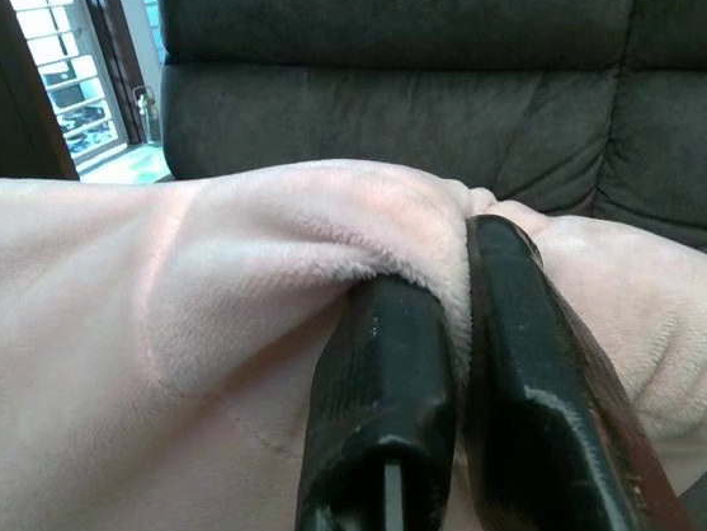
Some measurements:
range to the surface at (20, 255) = 0.116m
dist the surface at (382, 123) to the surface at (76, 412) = 0.670m
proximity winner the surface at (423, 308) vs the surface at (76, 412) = the surface at (423, 308)
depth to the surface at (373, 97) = 0.720m
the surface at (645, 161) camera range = 0.647m
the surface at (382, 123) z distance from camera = 0.717m
